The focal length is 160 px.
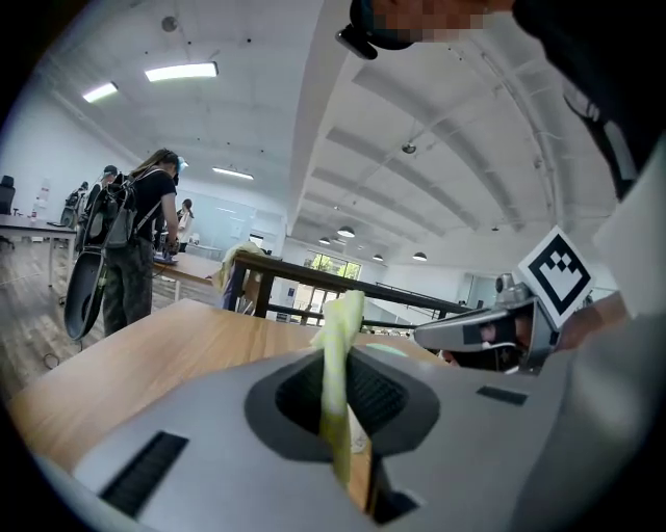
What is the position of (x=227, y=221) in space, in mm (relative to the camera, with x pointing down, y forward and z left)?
(-1433, 4338, 3334)

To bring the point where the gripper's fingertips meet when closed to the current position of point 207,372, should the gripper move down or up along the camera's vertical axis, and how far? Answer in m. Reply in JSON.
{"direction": "down", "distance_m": 0.176}

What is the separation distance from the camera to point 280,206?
487.8 centimetres

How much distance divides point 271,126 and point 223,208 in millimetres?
2982

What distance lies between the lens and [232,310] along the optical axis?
27.39 inches

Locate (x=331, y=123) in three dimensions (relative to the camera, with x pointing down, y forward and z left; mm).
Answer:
(-2723, 2353, 26)

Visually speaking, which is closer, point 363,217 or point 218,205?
point 218,205

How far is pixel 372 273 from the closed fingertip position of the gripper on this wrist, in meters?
7.333

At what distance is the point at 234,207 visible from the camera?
4.426 meters

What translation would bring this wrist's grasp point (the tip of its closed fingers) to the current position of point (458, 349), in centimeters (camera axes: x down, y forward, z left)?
(2.8, 0.9, -11.5)

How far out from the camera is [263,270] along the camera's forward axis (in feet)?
2.376

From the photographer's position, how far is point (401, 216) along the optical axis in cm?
507.0

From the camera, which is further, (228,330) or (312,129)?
(312,129)

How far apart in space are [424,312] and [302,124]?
20.633 ft

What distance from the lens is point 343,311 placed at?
0.094 meters

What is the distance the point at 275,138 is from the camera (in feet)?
9.714

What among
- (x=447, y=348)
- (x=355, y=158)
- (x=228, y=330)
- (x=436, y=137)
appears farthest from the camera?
(x=355, y=158)

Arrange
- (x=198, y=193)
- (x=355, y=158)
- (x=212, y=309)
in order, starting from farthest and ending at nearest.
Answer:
(x=198, y=193)
(x=355, y=158)
(x=212, y=309)

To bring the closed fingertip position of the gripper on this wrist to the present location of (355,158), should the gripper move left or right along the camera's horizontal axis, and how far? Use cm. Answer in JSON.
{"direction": "right", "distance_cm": 52.1}

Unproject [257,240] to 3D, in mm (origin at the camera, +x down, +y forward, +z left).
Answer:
(-926, 5152, 2629)

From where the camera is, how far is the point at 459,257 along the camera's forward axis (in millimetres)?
4413

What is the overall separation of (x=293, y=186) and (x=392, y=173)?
2.466 m

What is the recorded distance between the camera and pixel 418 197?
12.817 feet

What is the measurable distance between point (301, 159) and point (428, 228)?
5081 millimetres

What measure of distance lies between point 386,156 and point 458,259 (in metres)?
4.003

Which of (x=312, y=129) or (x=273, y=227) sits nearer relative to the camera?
(x=312, y=129)

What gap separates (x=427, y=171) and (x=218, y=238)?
5937mm
